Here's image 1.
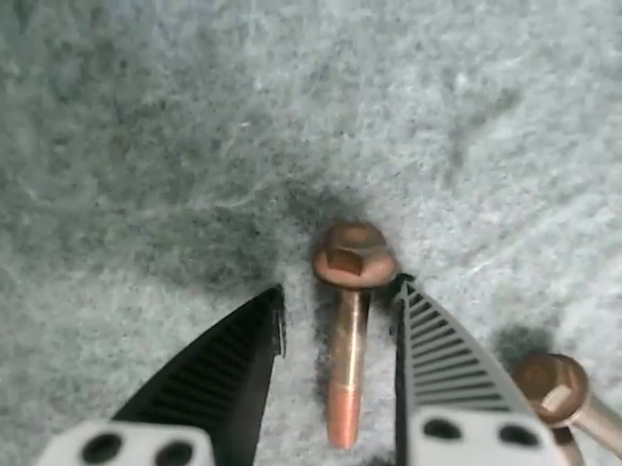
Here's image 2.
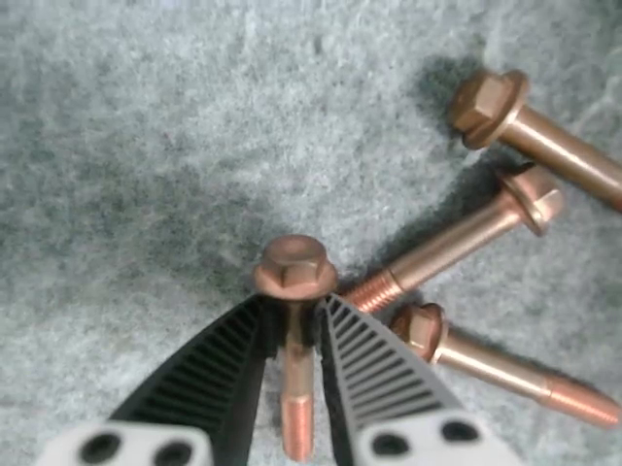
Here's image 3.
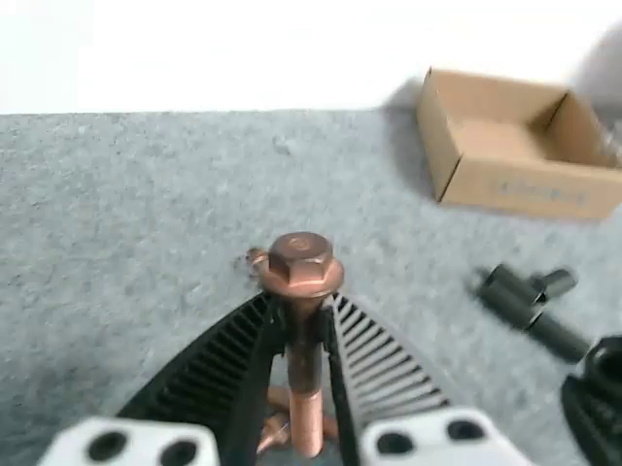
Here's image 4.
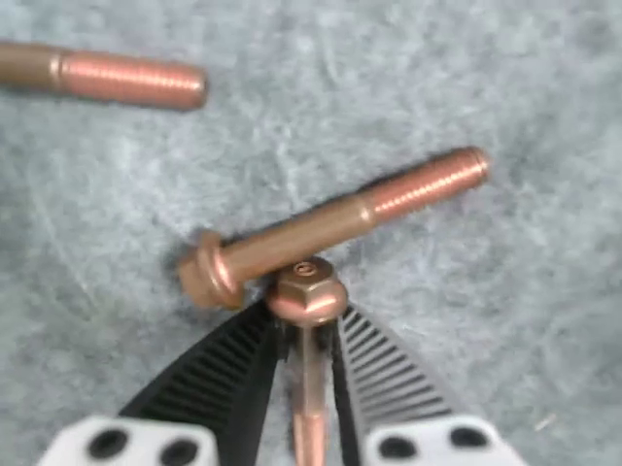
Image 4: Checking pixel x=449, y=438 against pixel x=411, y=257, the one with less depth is pixel x=449, y=438.
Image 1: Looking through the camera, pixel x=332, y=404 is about 11 centimeters away.
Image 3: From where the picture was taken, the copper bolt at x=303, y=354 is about 12 centimeters away.
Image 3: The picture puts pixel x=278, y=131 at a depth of 44 centimeters.
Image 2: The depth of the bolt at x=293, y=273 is 11 centimeters.
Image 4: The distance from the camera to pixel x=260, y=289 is 12 centimeters.
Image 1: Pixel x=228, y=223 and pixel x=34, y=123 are 4 centimeters apart.
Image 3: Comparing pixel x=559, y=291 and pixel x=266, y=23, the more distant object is pixel x=266, y=23.
